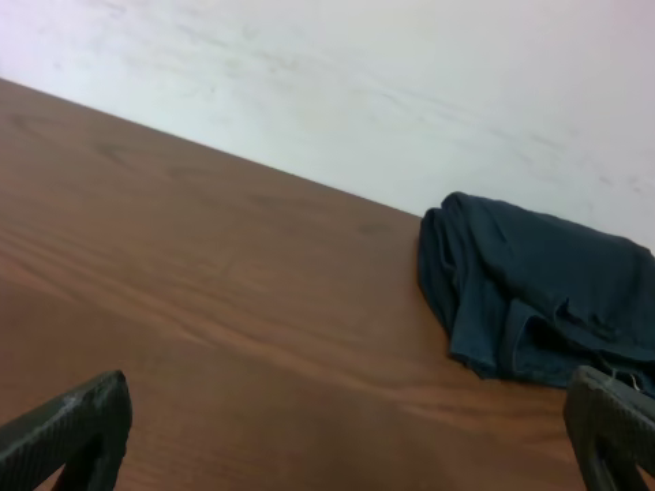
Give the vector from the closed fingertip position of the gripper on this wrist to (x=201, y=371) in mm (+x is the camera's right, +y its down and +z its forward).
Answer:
(-89, 51, 209)

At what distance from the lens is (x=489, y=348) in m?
0.37

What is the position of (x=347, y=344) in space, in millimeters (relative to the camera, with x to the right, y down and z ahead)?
(17, 82, 366)

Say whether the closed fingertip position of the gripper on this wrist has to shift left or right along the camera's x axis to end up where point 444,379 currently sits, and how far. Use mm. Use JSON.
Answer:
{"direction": "right", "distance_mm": 93}

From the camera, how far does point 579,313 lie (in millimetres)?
407

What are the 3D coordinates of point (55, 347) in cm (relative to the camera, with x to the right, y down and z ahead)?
(-17.5, 6.6, 29.0)

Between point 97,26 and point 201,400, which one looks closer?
point 201,400

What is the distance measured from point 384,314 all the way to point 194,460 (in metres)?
0.21

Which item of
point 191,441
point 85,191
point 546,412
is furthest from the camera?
point 85,191

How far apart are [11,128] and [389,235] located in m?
0.46

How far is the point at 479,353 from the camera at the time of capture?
369 millimetres

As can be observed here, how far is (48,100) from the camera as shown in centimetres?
61.6

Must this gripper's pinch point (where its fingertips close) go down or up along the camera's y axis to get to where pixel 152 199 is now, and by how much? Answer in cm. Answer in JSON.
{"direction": "up", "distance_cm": 8.3}

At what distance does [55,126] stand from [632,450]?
0.65 meters

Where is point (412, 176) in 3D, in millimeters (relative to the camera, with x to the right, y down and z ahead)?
(116, -93, 597)

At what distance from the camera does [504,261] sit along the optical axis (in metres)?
0.41

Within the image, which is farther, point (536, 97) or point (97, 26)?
point (97, 26)

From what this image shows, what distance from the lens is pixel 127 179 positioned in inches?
19.44

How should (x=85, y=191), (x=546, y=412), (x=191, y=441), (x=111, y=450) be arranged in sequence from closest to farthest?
(x=111, y=450) < (x=191, y=441) < (x=546, y=412) < (x=85, y=191)

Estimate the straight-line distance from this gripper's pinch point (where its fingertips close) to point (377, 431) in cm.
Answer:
22.7

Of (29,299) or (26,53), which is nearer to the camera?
(29,299)

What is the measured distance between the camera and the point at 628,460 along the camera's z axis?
7.9 cm

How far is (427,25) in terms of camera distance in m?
0.51

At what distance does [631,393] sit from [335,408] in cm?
25.3

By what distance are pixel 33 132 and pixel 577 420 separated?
2.011 feet

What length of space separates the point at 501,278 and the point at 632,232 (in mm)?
318

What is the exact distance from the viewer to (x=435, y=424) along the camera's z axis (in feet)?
1.05
